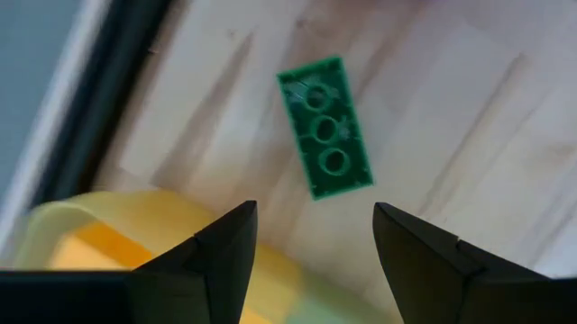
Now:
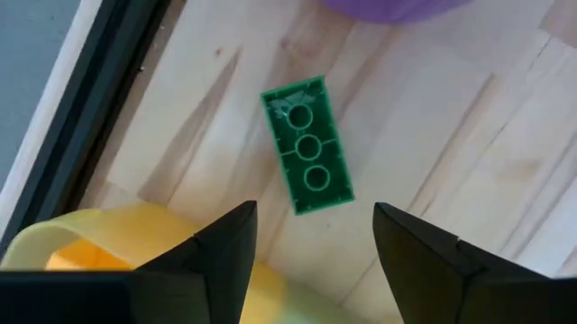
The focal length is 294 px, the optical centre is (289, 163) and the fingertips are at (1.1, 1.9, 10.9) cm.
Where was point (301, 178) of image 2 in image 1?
[319, 162]
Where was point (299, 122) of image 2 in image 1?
[317, 104]
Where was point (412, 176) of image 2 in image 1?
[434, 160]
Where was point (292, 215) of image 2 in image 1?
[310, 200]
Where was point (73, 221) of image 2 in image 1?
[88, 203]
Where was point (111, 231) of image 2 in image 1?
[125, 214]
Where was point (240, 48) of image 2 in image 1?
[254, 28]
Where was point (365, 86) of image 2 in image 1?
[385, 66]
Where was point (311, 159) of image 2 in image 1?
[328, 142]
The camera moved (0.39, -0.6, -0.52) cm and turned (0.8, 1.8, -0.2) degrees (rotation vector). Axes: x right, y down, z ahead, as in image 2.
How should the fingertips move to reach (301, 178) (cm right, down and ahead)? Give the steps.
Match in image 1: (319, 162)
Lens distortion: small
Without the rotation = (319, 162) rotated by (-0.8, -1.8, 0.2) degrees = (310, 166)
Shift in y = 166 - 178 = -12 px
Pixels from centre = 166 - 163 = 3 px
Depth = (focal length · move down - pixels from centre · move ahead) / shift = (294 · (-0.6) - 3 · (-0.52)) / (-12) = (-176.4 - (-1.56)) / (-12) = -174.84 / (-12) = 14.6 cm
Right of the camera = (x - centre x) · depth / focal length = (301 - 289) · 14.6 / 294 = 0.6 cm
Down from the camera = (y - centre y) · depth / focal length = (178 - 163) · 14.6 / 294 = 0.7 cm
Offset = (right, down, depth) - fingertips = (0.6, 0.7, 14.6) - (1.1, 1.9, 10.9) = (-0.5, -1.2, 3.7) cm
Would closing now pinch that exact spot? no
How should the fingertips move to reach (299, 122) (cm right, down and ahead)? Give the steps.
Match in image 1: (317, 104)
Lens distortion: small
Without the rotation = (317, 104) rotated by (-0.8, -1.8, 0.2) degrees = (308, 108)
Shift in y = 108 - 122 = -14 px
Pixels from centre = 108 - 163 = -55 px
Depth = (focal length · move down - pixels from centre · move ahead) / shift = (294 · (-0.6) - (-55) · (-0.52)) / (-14) = (-176.4 - 28.6) / (-14) = -205 / (-14) = 14.6 cm
Right of the camera = (x - centre x) · depth / focal length = (299 - 289) · 14.6 / 294 = 0.5 cm
Down from the camera = (y - centre y) · depth / focal length = (122 - 163) · 14.6 / 294 = -2.0 cm
Offset = (right, down, depth) - fingertips = (0.5, -2.0, 14.6) - (1.1, 1.9, 10.9) = (-0.6, -3.9, 3.7) cm
Would closing now pinch that exact spot? no
